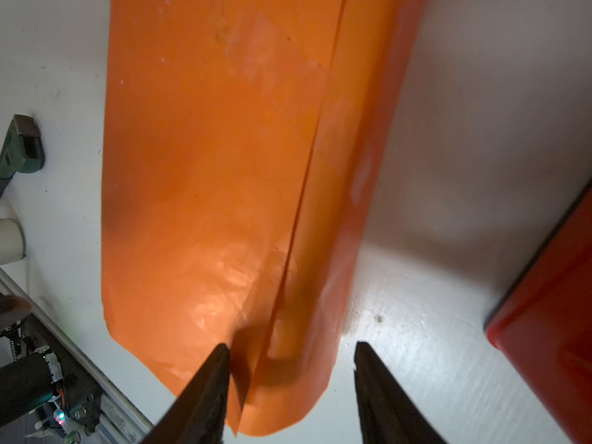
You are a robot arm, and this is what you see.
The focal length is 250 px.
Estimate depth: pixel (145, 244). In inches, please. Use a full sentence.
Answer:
Pixel (145, 244) is at a depth of 5.0 in.
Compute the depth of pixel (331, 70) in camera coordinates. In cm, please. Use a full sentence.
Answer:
Seen from the camera, pixel (331, 70) lies at a depth of 7.5 cm.
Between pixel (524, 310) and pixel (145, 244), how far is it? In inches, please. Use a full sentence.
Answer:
A string stretched from pixel (145, 244) to pixel (524, 310) would measure 7.0 in.
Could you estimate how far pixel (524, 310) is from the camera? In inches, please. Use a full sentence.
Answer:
In camera coordinates, pixel (524, 310) has a depth of 4.3 in.
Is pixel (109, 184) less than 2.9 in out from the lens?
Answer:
no
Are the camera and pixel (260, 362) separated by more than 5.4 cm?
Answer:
yes
